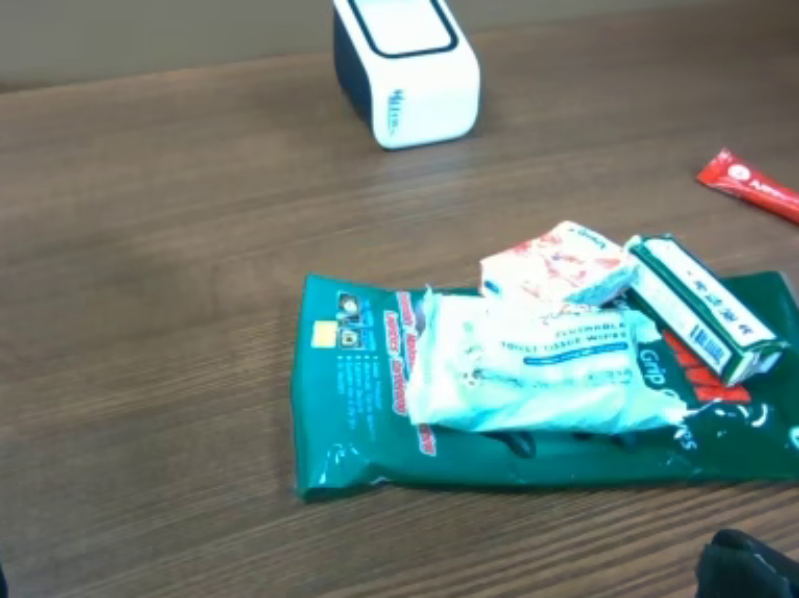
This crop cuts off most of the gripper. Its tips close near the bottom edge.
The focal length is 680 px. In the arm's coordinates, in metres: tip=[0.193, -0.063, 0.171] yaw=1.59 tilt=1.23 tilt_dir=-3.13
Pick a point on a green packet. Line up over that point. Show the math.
Green packet: pixel (520, 459)
Spot straight below the gripper: below the image
Offset right in the image ≈ 0.082 m
Offset up in the image ≈ 0.135 m
Image right, in the arm's axes = (cos(yaw), sin(yaw)) = (cos(1.59), sin(1.59)) = (-0.019, 1.000)
Image up, in the arm's axes = (-sin(yaw), cos(yaw)) = (-1.000, -0.019)
Move = offset right * image right + offset up * image up = 0.082 * (-0.019, 1.000) + 0.135 * (-1.000, -0.019) = (-0.137, 0.079) m
Target = tip + move = (0.193, -0.063) + (-0.137, 0.079) = (0.056, 0.016) m
Distance to move = sqrt((-0.137)^2 + 0.079^2) = 0.158 m
Lined up before the move (within 0.02 m)? 0.158 >= 0.02, so no
